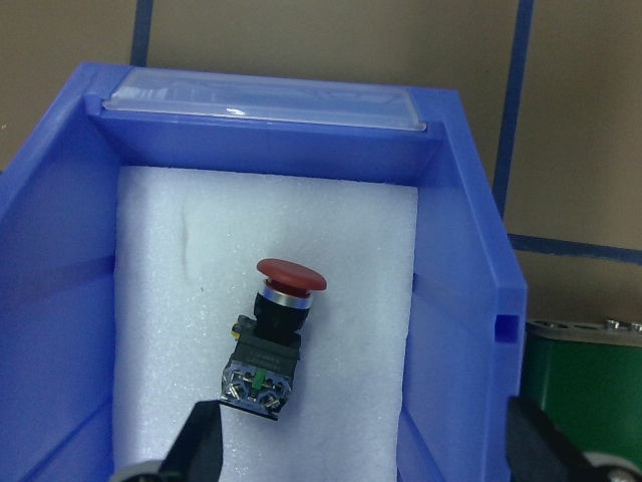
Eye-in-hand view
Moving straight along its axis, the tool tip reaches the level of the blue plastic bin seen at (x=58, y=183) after fifty-three millimetres.
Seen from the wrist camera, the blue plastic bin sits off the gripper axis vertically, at seventy-eight millimetres up.
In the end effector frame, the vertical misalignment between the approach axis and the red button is thirty-two millimetres up.
